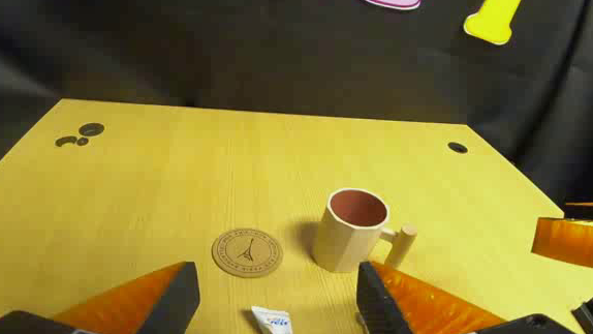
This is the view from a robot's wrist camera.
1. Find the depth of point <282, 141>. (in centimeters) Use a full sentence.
In this image, the depth of point <282, 141> is roughly 65.2 cm.
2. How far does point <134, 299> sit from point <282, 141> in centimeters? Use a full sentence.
A string stretched from point <282, 141> to point <134, 299> would measure 55.6 cm.
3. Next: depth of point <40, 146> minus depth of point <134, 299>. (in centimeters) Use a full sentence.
In this image, point <40, 146> is behind point <134, 299> by roughly 36.2 cm.
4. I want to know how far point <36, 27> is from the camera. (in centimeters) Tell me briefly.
Point <36, 27> sits 45.4 cm from the camera.
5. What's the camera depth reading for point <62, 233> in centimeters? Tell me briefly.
The depth at point <62, 233> is 35.1 cm.
